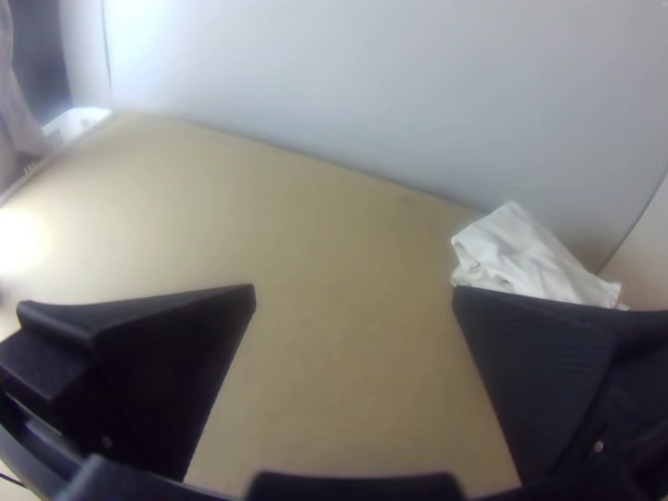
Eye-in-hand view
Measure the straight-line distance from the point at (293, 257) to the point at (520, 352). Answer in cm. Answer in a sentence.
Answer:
The Euclidean distance from the point at (293, 257) to the point at (520, 352) measures 43.4 cm.
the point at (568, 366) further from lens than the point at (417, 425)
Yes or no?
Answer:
no
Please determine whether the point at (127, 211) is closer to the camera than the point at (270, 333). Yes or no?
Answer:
no
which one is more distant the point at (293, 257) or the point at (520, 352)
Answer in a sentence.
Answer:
Of the point at (293, 257) and the point at (520, 352), the one sitting further away is the point at (293, 257).
